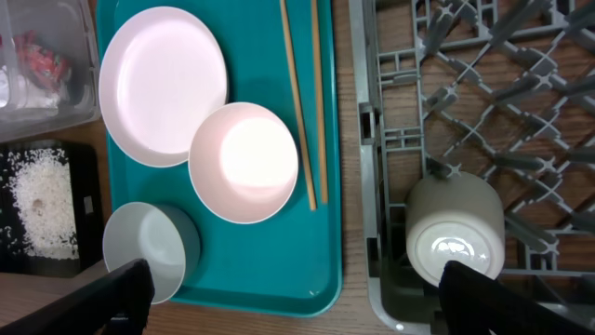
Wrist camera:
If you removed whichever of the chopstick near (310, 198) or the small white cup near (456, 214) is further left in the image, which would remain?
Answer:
the small white cup
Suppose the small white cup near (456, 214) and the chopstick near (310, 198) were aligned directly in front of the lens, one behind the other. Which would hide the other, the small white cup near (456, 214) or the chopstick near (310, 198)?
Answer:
the small white cup
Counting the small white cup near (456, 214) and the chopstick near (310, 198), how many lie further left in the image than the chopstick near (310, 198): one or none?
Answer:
none
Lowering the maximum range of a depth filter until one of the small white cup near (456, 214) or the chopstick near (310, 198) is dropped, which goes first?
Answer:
the chopstick
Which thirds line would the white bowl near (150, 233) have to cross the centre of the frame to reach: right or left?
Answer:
right
